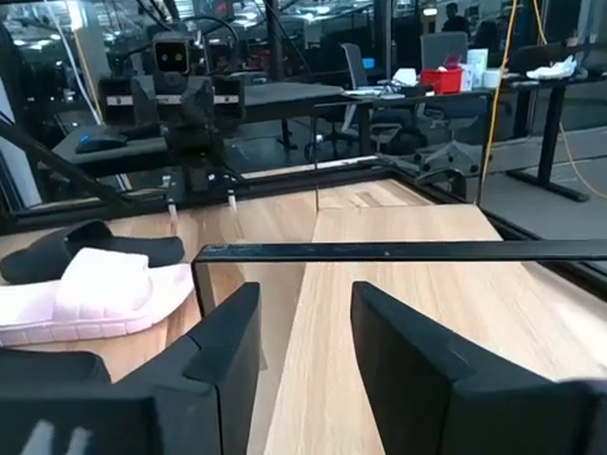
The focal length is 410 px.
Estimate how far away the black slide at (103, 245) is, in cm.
53.6
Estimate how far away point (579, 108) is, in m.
4.35
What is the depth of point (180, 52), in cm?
53.3
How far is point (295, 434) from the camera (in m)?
0.23
